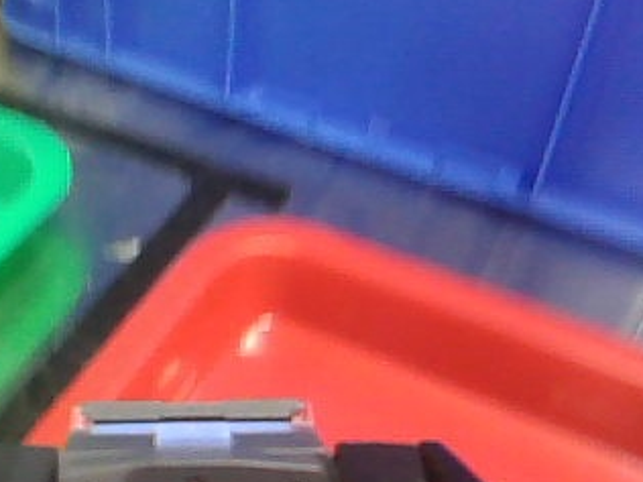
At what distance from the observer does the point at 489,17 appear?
1.268 ft

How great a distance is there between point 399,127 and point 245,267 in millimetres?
115

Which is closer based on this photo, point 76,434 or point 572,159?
point 76,434

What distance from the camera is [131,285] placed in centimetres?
37.9

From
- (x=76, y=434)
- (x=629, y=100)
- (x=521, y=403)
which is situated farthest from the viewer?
(x=629, y=100)

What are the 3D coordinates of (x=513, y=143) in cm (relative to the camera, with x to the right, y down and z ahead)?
(7.6, -3.9, 41.6)

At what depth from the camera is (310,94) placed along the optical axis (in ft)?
1.453

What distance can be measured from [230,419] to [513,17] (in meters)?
0.294

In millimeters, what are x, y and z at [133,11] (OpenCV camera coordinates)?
(-86, -105, 453)

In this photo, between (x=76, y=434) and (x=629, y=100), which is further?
(x=629, y=100)

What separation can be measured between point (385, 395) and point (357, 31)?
0.503ft

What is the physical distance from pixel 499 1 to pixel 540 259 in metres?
0.102

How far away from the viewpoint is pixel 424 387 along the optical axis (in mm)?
351

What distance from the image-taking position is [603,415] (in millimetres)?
334

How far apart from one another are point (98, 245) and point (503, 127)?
6.61 inches

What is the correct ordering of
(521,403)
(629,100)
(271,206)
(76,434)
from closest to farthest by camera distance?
(76,434) → (521,403) → (629,100) → (271,206)

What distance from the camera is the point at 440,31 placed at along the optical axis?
1.307ft

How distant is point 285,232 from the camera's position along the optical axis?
14.22 inches

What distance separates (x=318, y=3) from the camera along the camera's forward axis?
16.24 inches

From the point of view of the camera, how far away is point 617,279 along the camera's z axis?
40.5 centimetres

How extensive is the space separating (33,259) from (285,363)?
10.9 centimetres

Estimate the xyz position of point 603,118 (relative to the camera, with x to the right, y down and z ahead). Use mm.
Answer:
(104, -46, 393)
